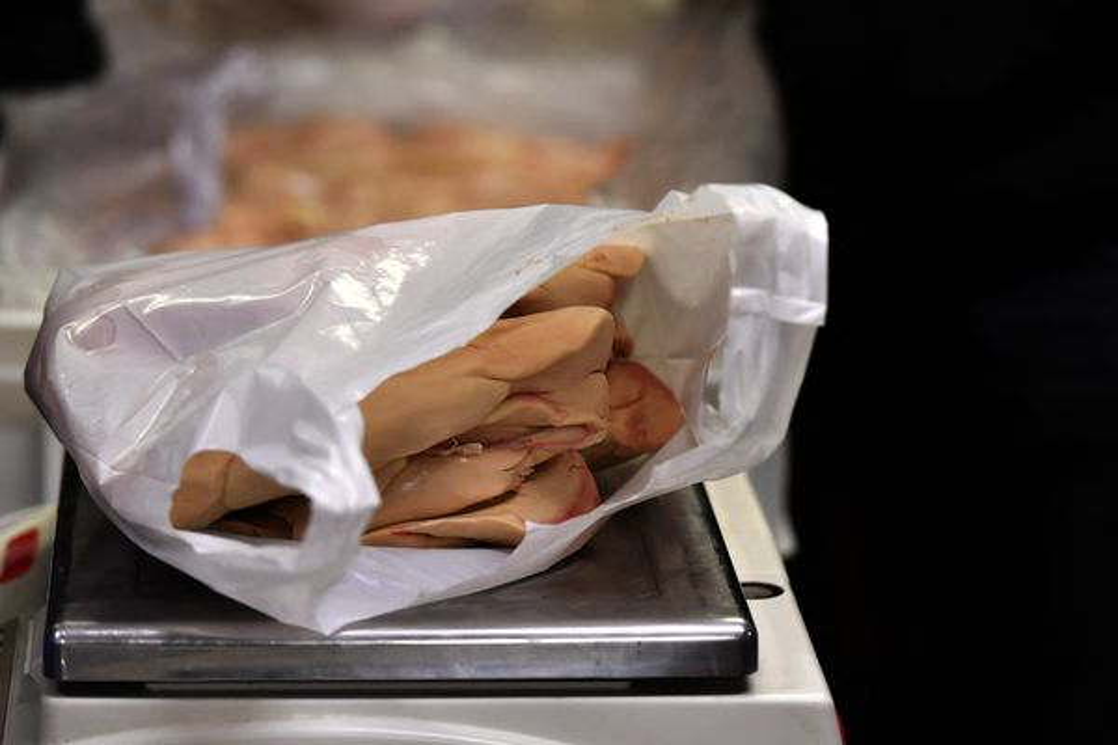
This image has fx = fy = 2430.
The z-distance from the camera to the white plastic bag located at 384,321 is 1.11 meters.
